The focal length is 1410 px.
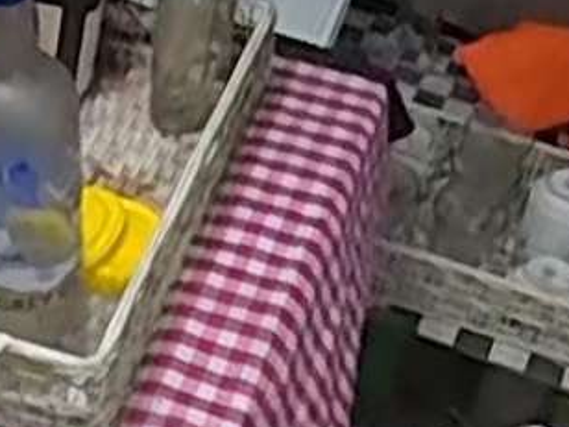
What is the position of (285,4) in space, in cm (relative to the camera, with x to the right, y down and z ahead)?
(0.1, -24.4, 164.8)

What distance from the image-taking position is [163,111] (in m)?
1.073

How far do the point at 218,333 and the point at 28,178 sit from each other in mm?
219

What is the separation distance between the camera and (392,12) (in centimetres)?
186.8

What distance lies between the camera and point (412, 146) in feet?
5.018

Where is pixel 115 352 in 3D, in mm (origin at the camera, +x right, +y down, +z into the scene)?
(-99, 81, 820)

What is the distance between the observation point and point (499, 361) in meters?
1.465

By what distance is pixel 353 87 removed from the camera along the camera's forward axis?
44.65 inches

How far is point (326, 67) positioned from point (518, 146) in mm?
462

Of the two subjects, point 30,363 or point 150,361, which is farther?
point 150,361

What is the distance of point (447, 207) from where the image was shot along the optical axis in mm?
1479

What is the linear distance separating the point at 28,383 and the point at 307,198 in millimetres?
295

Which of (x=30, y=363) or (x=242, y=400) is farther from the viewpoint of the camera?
(x=242, y=400)

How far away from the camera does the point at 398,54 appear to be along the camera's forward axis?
1.803 m

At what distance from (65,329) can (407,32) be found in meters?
1.015

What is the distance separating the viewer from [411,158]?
151.7 cm

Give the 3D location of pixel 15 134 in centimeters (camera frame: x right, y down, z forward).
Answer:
(-14.4, -4.3, 74.8)

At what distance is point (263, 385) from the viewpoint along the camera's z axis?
922 mm

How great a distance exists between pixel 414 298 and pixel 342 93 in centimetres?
38.5

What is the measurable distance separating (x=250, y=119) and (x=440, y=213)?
1.442 ft
